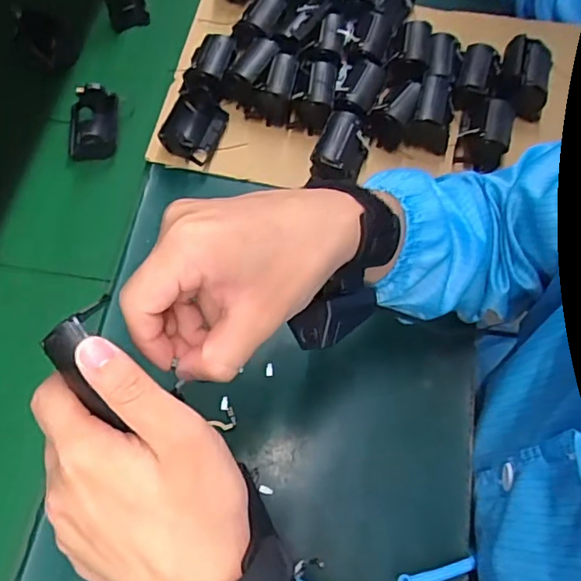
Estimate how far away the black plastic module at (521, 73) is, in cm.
59.8
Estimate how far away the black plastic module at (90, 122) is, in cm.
58.6
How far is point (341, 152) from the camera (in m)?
0.54
